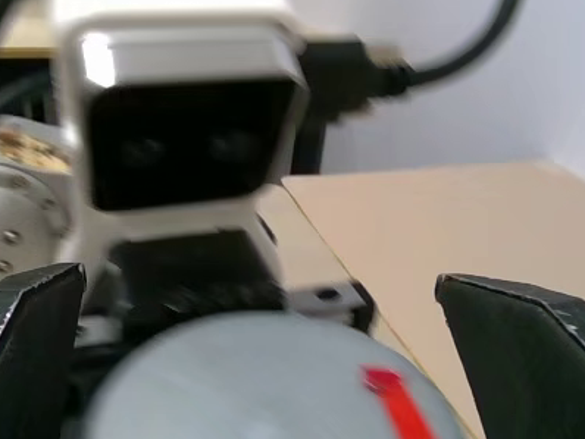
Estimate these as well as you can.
Depth of pixel (274, 84) from the viewer in meters? A rough figure will do. Answer in a sentence. Answer: Pixel (274, 84) lies at roughly 0.11 metres from the camera.
Compared with pixel (8, 207), is pixel (102, 288) closer to the camera? Answer: Yes.
Answer this for the image: pixel (222, 68) closer to the camera than the lid seen at (269, 430)? Answer: No.
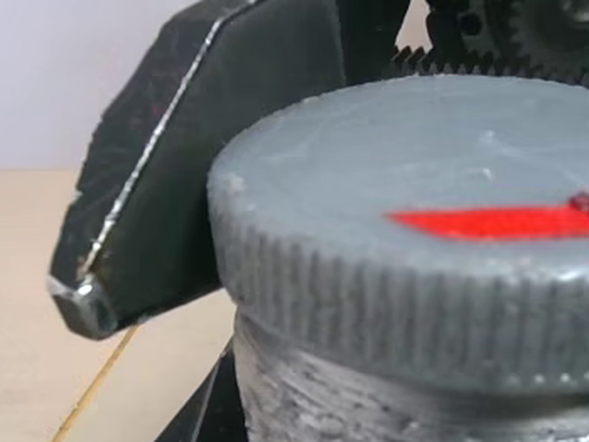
Depth of pixel (169, 51) from the viewer in meters? A rough figure will do. Answer in a sentence. Answer: Pixel (169, 51) lies at roughly 0.07 metres from the camera.
Compared with pixel (571, 88), is pixel (333, 16) closer to the camera? Answer: No.
Answer this for the image: pixel (365, 431) closer to the camera than pixel (269, 29)? Answer: Yes.
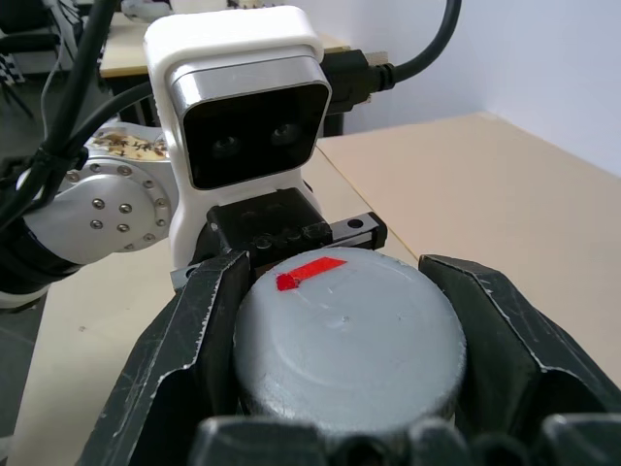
Depth of the lid seen at (347, 340) from the viewer in meters? A rough figure will do. Answer in a sentence. Answer: The lid seen at (347, 340) lies at roughly 0.07 metres from the camera.
Compared with pixel (137, 155), is pixel (310, 231) closer to the camera? Answer: Yes.
Answer this for the image: pixel (302, 122) closer to the camera than pixel (423, 382)? Answer: No.
